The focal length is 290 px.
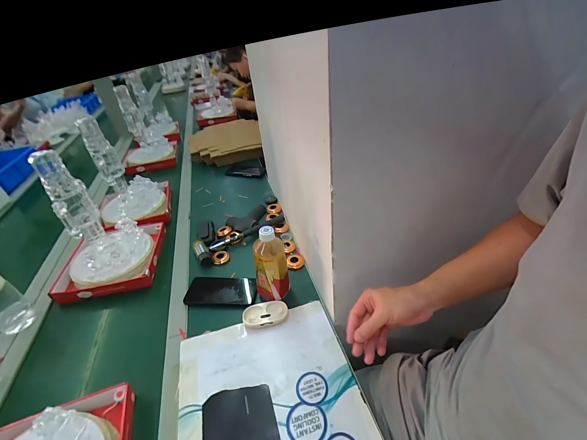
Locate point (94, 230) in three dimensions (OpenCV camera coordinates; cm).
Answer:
(-47.5, 2.6, 68.7)

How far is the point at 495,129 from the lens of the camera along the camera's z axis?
0.44 m

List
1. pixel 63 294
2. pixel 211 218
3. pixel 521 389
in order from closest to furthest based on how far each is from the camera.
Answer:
1. pixel 521 389
2. pixel 63 294
3. pixel 211 218

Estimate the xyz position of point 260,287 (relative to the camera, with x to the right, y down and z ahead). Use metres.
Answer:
(-0.070, 0.143, 0.611)

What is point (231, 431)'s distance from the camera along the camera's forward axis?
1.471ft

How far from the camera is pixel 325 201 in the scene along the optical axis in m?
0.45

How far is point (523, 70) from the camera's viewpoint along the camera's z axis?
0.40m

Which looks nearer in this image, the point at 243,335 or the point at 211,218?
the point at 243,335

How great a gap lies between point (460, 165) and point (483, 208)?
104 millimetres

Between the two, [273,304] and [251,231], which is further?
[251,231]

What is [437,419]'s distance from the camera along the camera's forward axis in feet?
1.22

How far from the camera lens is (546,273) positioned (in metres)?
0.24

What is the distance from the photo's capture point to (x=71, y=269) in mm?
694

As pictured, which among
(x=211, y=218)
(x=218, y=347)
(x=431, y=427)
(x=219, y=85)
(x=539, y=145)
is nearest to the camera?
(x=431, y=427)

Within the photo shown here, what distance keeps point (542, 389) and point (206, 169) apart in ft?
3.40

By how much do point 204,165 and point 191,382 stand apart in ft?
2.52

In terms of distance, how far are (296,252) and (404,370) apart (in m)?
0.36

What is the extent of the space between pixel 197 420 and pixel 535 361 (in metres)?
0.46

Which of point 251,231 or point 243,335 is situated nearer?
point 243,335

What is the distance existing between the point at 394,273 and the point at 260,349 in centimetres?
29.0

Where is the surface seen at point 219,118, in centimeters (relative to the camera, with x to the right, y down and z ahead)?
(-33.8, -46.7, 132.2)

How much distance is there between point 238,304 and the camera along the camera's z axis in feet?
2.02

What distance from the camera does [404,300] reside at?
0.41 m
